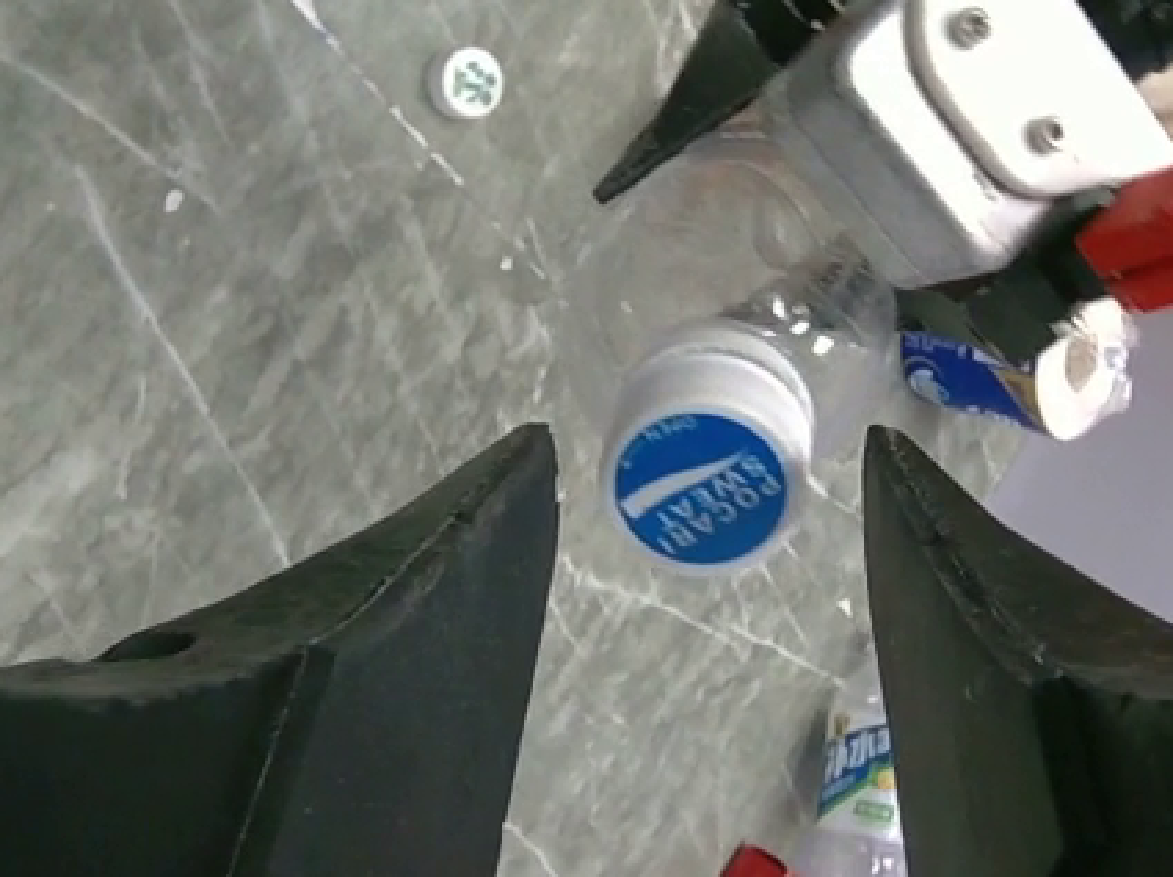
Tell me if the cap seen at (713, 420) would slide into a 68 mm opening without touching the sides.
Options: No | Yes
Yes
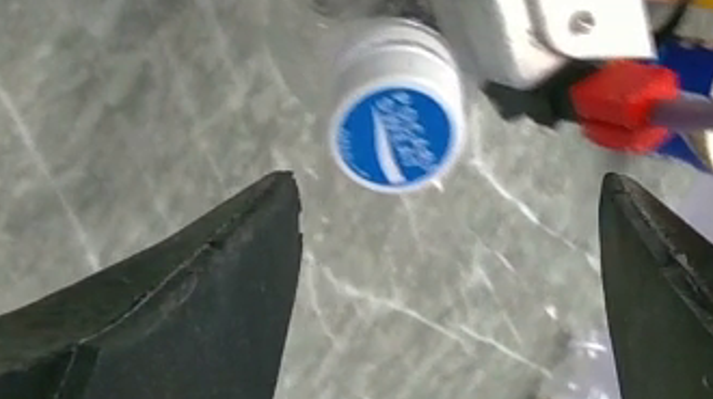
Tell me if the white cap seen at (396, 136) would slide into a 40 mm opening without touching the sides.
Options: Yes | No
Yes
